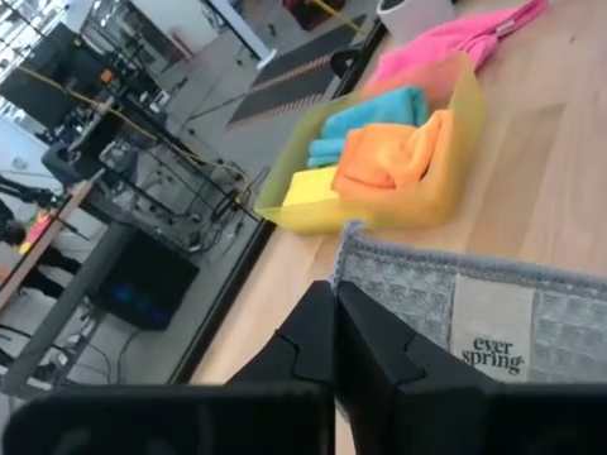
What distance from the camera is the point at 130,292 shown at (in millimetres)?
2494

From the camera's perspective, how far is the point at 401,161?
1.297 feet

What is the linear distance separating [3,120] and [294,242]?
150.59 inches

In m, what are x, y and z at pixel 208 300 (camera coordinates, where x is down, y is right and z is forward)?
(0.444, -0.583, 2.484)

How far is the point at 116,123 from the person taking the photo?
295.0cm

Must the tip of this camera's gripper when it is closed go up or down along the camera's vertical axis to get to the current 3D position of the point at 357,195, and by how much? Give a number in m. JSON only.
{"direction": "up", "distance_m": 0.052}

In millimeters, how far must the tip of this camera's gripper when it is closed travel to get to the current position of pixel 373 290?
22

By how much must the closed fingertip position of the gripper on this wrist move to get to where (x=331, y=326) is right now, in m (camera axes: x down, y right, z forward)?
(-0.001, -0.003, -0.031)

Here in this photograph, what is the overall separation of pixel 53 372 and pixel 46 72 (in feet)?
6.319

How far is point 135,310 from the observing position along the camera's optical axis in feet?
8.243

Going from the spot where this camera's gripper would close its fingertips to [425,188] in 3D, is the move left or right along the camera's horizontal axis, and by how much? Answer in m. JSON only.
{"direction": "right", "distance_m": 0.102}

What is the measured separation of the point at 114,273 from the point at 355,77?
2193 mm

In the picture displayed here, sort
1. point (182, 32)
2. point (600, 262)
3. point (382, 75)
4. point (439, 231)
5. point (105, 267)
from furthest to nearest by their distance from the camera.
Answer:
point (182, 32) > point (105, 267) > point (382, 75) > point (439, 231) > point (600, 262)

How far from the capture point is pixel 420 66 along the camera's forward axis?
0.486 meters

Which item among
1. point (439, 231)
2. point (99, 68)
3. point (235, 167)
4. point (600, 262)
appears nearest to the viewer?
point (600, 262)

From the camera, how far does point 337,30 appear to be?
3.723 m

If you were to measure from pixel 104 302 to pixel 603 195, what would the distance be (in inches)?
101.69

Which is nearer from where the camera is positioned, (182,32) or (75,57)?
(75,57)

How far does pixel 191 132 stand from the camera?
4.311 meters

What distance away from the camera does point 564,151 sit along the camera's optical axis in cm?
35.4

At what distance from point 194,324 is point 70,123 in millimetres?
1606

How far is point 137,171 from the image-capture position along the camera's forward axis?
3401 mm

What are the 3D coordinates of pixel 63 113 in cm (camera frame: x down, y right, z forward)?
(-75.2, -157.7, 265.3)

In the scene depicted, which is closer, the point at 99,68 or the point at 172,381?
the point at 172,381

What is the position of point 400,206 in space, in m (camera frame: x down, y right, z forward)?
(-0.020, 0.093, 0.396)

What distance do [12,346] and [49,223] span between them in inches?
34.46

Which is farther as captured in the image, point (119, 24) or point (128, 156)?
point (119, 24)
